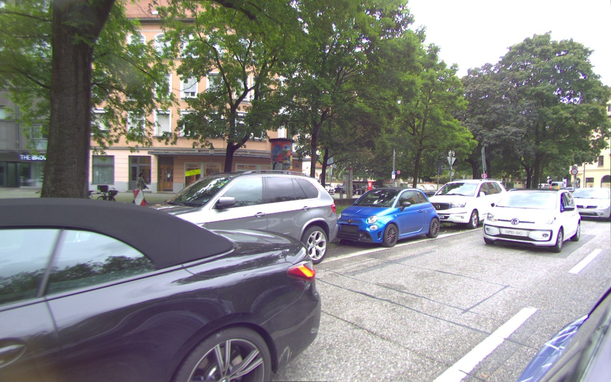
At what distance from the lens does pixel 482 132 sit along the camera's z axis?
29680mm

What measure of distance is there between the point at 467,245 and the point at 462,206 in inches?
146

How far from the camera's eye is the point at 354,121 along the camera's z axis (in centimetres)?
1391

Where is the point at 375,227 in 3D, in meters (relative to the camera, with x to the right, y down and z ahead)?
(1.84, 0.97, 7.88)

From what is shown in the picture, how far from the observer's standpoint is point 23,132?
714 inches

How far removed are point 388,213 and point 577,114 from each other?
31.4 meters

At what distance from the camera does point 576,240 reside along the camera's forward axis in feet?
28.6

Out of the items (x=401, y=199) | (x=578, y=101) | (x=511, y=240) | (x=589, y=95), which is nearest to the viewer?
(x=511, y=240)

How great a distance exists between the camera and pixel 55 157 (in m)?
8.18

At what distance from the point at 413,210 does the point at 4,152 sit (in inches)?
1438

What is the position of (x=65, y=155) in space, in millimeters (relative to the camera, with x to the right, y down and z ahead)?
(-6173, -803, 8247)

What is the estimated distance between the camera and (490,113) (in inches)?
1183

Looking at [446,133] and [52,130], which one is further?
[446,133]

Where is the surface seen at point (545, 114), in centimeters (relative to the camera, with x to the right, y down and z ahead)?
(2376, -688, 3079)

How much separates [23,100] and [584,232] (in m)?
27.5

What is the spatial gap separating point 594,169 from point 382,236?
3398 inches

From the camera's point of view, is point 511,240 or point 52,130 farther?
point 52,130

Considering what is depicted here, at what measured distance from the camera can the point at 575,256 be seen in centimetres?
678

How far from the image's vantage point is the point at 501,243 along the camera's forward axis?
799cm

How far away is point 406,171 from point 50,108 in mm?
43107

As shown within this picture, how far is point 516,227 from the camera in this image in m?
7.65

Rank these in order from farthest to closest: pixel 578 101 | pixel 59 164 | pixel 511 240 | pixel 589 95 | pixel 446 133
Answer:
pixel 578 101 > pixel 589 95 > pixel 446 133 > pixel 59 164 > pixel 511 240

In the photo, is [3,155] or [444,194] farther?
[3,155]
